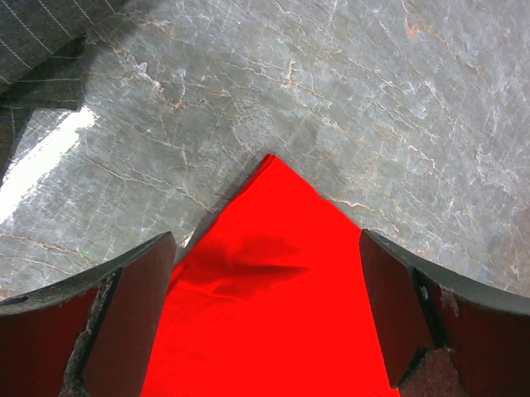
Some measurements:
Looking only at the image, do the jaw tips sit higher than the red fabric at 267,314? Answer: yes
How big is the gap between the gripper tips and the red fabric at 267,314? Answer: 15 cm
